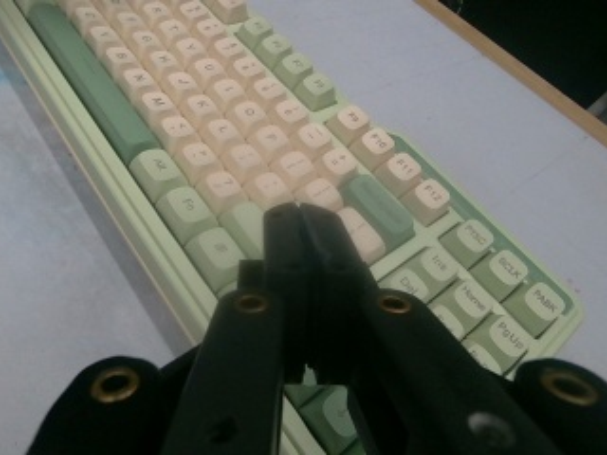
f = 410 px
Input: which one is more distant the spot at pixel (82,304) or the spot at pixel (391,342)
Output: The spot at pixel (82,304)
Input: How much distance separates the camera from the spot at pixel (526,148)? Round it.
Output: About 13 inches
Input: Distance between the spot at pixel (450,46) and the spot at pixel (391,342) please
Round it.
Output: About 16 inches
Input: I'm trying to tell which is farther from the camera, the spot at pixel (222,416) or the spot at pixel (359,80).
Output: The spot at pixel (359,80)
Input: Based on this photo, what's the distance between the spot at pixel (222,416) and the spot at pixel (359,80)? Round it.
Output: About 12 inches
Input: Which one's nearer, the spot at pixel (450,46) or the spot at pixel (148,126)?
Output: The spot at pixel (148,126)
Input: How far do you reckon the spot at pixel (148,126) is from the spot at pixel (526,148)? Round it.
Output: About 11 inches
